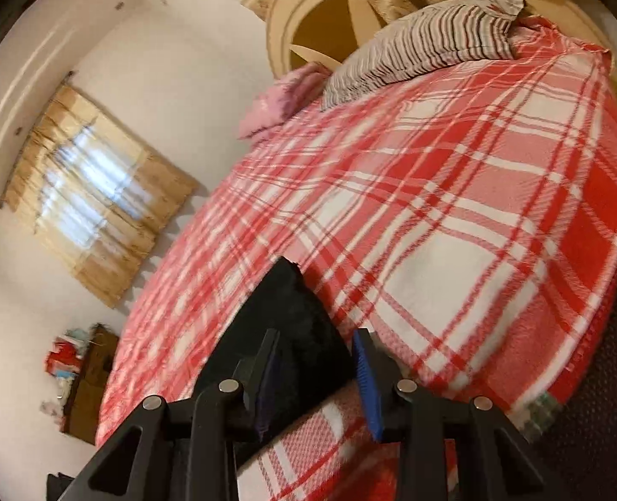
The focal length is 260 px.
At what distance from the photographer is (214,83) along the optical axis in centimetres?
190.3

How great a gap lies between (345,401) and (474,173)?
142mm

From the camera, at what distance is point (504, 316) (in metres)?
0.08

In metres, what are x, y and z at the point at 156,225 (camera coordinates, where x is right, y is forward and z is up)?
(-1.384, 2.078, 0.246)

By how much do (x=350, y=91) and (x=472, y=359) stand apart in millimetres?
725

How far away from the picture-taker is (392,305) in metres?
0.12

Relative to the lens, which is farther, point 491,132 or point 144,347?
point 144,347

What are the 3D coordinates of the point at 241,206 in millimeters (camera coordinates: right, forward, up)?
(-179, 673, 119)

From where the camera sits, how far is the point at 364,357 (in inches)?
3.60

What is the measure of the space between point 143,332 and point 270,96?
1.13 metres

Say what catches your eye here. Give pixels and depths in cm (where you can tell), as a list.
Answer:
- pink folded cloth (279, 104): 101.5 cm
- striped pillow (423, 49)
- pants (290, 312)
- headboard (313, 24)

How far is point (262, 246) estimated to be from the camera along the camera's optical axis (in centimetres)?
39.6

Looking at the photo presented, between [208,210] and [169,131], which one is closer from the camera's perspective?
[208,210]

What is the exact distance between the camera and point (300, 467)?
0.09 meters

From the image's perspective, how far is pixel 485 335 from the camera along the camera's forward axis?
7.9cm

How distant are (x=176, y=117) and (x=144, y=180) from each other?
0.63 meters

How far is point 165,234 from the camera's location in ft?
7.15

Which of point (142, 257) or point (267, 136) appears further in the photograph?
point (142, 257)
